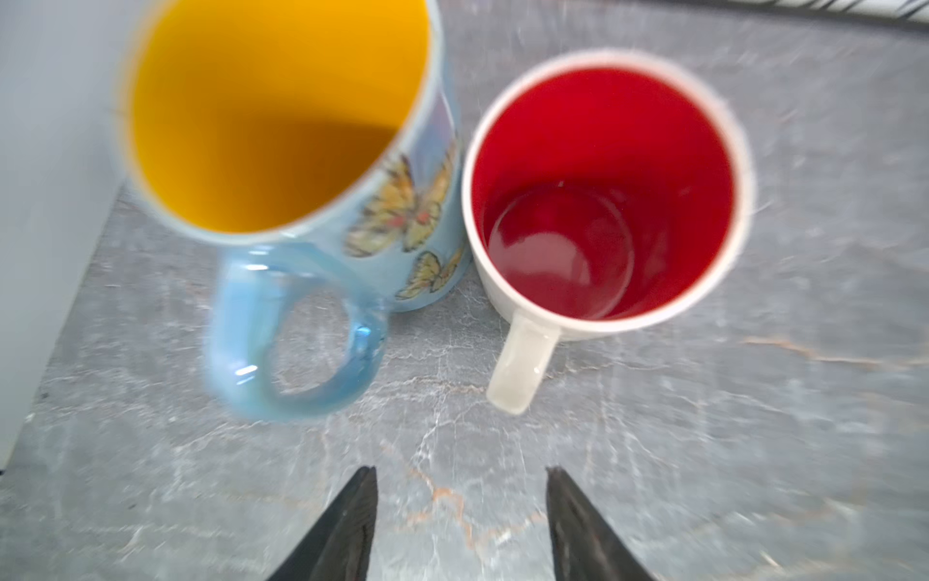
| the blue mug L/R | left |
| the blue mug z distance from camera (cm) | 9 |
